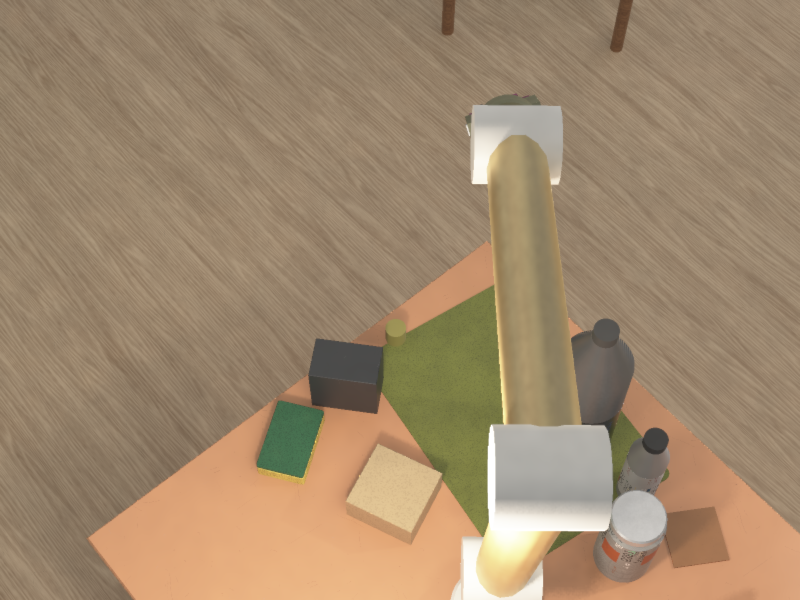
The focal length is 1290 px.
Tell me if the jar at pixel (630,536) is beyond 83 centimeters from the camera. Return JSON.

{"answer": true}

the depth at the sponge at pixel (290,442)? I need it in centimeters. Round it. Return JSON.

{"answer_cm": 170}

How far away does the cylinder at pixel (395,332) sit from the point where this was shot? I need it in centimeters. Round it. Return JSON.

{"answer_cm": 178}

